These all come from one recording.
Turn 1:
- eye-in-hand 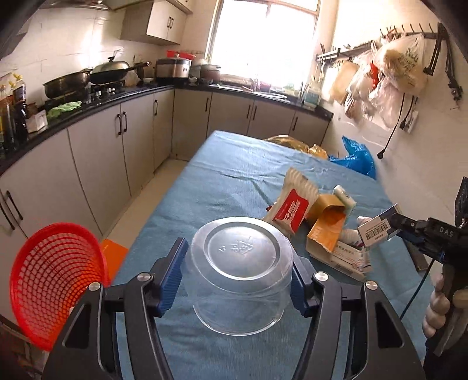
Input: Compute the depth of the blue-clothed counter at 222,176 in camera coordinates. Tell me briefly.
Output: About 15 in from the camera.
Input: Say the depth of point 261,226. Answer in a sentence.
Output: The camera is 5 in from point 261,226.
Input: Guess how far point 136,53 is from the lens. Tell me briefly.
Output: Somewhere near 47 in.
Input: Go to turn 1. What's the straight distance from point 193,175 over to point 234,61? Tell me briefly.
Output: Roughly 78 in.
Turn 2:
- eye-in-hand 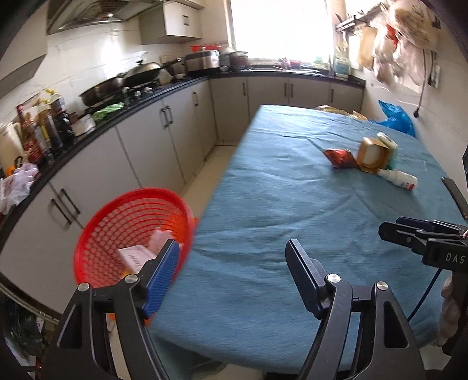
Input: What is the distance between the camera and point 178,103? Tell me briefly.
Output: Around 43 in.
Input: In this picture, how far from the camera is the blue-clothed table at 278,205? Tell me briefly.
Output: Around 10 in.
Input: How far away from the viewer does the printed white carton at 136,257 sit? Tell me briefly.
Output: Roughly 10 in.
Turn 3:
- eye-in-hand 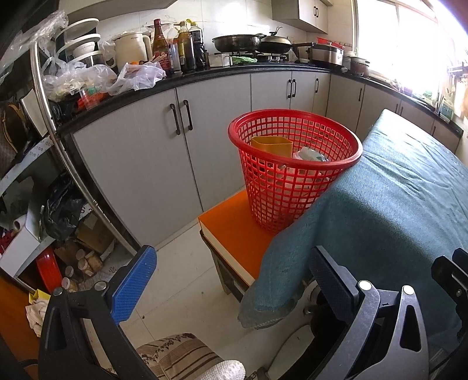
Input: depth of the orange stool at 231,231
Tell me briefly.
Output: Somewhere near 13 in.
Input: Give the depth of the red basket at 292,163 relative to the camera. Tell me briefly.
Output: Somewhere near 7 in.
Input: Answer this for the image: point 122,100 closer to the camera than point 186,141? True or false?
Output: True
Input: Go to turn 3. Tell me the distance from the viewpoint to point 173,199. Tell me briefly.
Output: Approximately 32 in.
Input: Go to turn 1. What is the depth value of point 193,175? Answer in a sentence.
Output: It's roughly 14 in from the lens.
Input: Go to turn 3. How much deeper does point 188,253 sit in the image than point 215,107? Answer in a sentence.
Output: Point 188,253 is farther by 7 in.
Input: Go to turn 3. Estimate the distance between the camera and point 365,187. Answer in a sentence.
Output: The camera is 6 in from point 365,187.
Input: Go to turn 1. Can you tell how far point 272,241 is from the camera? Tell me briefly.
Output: 4 in, roughly.
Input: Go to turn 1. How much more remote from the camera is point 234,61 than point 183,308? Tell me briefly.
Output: 59 in behind.
